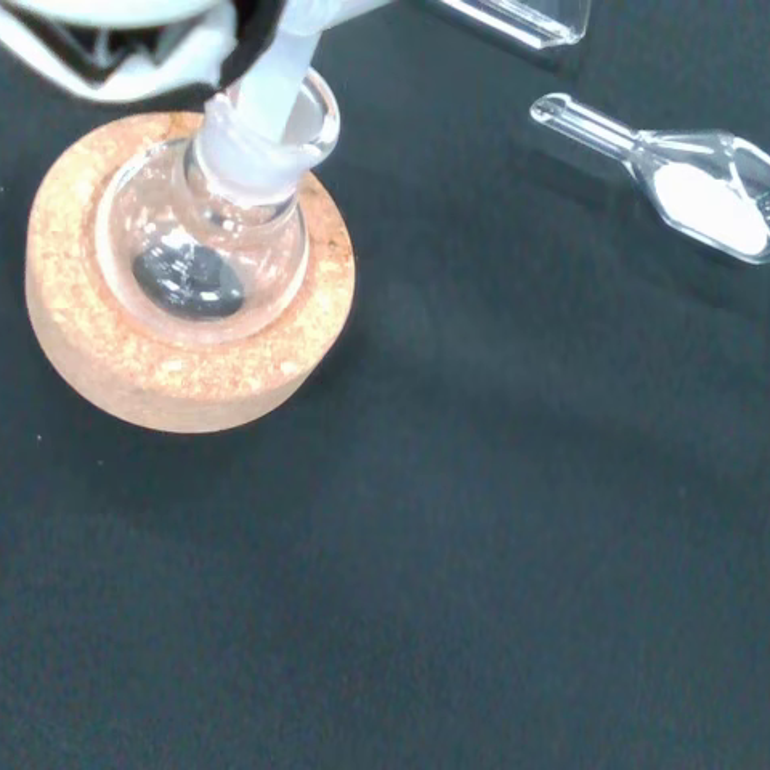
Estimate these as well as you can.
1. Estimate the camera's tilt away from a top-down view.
28°
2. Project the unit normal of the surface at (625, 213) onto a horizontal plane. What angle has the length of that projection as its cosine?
90°
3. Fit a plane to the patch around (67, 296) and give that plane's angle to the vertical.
80°
